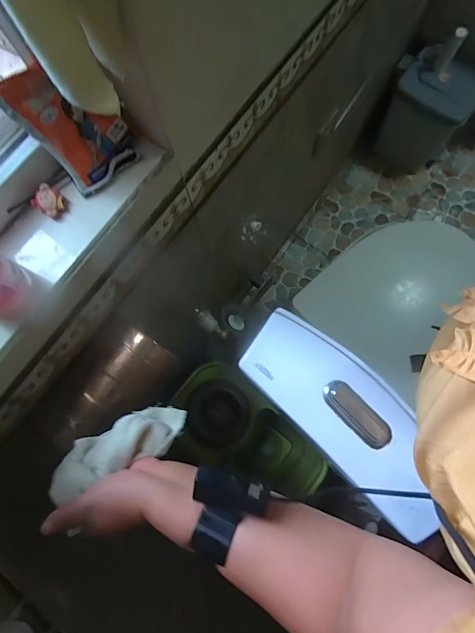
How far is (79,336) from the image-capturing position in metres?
0.50

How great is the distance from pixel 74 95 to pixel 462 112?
1389 millimetres

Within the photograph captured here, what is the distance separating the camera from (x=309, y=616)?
29.8cm

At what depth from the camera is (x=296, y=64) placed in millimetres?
574

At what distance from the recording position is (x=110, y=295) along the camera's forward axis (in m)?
0.50

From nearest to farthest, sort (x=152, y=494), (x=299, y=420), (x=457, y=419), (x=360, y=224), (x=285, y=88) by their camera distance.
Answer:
(x=457, y=419)
(x=152, y=494)
(x=299, y=420)
(x=285, y=88)
(x=360, y=224)

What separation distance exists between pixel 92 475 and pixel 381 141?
1.59 meters

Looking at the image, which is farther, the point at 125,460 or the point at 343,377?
the point at 343,377

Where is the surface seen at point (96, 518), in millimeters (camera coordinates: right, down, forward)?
(-142, 203, 353)

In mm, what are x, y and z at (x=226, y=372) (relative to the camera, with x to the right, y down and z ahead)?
(-32, 168, 1051)

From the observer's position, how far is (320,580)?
12.07 inches

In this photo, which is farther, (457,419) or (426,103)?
(426,103)

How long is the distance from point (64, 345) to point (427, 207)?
1.48 meters

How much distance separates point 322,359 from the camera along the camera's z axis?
0.51 m

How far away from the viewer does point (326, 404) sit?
0.50 meters

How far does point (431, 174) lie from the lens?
146.8 centimetres

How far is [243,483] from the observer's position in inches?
12.70

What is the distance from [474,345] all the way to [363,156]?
5.021 ft

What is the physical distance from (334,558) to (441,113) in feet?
4.74

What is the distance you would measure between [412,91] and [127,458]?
4.721 ft

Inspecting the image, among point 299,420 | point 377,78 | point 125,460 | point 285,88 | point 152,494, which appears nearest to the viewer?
point 152,494

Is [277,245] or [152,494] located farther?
[277,245]

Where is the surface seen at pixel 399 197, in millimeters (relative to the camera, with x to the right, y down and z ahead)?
(669, -491, 1450)
